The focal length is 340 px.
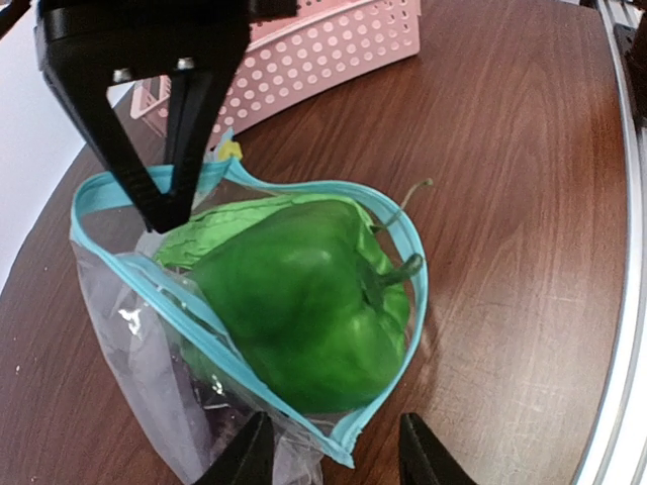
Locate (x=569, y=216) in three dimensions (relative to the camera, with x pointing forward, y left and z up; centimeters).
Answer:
(19.8, -16.6, 2.5)

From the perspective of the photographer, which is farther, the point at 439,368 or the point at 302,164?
the point at 302,164

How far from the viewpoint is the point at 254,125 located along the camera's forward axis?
12.64 inches

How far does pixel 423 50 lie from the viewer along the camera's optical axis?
311 millimetres

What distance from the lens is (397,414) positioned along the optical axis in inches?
7.08

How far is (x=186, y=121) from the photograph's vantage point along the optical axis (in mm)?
107

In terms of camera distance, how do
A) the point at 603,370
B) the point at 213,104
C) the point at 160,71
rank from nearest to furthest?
1. the point at 160,71
2. the point at 213,104
3. the point at 603,370

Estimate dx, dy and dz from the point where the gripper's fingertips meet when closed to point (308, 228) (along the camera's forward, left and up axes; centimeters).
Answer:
(0.2, 0.8, 6.0)

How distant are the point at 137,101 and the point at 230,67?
23.6cm

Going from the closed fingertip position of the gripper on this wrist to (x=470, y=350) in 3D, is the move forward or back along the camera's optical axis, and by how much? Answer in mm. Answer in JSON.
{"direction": "forward", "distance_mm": 91}

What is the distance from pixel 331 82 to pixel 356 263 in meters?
0.267

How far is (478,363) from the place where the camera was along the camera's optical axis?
17.9cm

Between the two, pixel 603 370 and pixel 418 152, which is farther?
pixel 418 152

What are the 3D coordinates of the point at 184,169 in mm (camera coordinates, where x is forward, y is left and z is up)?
(114, 54, 30)

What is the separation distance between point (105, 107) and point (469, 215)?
215 mm

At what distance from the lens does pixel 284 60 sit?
0.863ft

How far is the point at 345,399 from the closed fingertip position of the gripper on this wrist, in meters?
0.010

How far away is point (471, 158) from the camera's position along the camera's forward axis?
0.784 feet

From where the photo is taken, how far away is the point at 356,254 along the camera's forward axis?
3.99 inches

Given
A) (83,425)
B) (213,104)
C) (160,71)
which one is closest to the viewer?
(160,71)

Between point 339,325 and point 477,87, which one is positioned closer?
point 339,325

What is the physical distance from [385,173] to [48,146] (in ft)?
1.787

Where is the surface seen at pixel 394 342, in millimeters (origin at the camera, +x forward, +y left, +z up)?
(102, -19, -28)

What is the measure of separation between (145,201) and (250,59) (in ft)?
0.667

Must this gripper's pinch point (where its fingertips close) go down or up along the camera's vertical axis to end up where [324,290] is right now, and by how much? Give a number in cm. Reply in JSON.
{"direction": "up", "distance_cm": 4.3}

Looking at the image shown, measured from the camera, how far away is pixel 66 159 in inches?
17.44

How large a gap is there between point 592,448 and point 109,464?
0.355 meters
